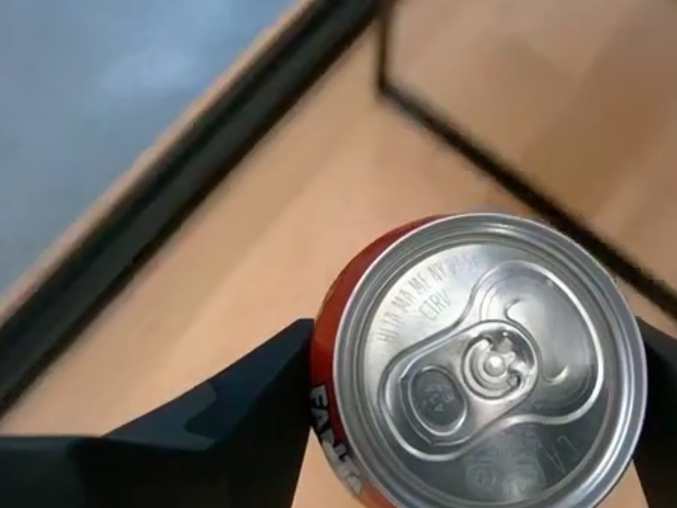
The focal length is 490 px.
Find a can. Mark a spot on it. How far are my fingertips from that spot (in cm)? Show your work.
Where the fingertips would meet: at (448, 340), depth ≈ 11.0 cm
Can: at (481, 371), depth ≈ 7.8 cm
Forward = object depth - fingertip depth = 7.8 - 11.0 = -3.2 cm
Right of the fingertips ≈ 0.2 cm
Down from the fingertips ≈ 0.0 cm
Straight-line distance = √(forward² + right² + down²) = √((-3.2)² + 0.2² + 0.0²) = 3.2 cm
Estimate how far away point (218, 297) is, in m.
0.217
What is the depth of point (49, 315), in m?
0.201
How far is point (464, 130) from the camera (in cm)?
24.2
